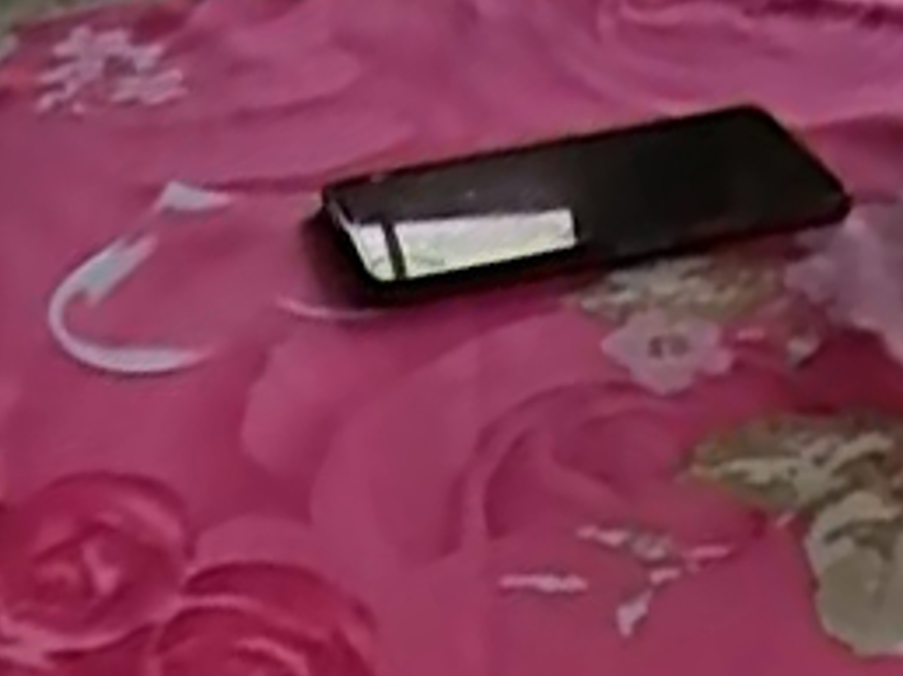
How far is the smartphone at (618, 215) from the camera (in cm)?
67.4
